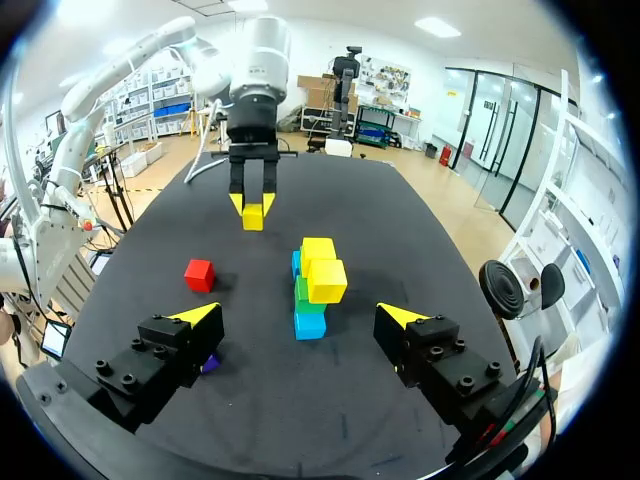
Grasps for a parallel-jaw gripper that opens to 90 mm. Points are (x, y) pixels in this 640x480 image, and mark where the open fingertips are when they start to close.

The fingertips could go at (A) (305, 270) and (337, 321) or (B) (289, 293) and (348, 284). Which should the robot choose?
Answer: B

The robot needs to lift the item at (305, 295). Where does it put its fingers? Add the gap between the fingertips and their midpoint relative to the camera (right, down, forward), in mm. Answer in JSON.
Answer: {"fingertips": [[294, 253], [328, 317]], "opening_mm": 85, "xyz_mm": [4, 51, 210]}

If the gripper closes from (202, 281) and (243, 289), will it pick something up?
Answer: No

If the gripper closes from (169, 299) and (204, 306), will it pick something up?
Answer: No

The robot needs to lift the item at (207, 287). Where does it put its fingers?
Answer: [[183, 276], [222, 281]]

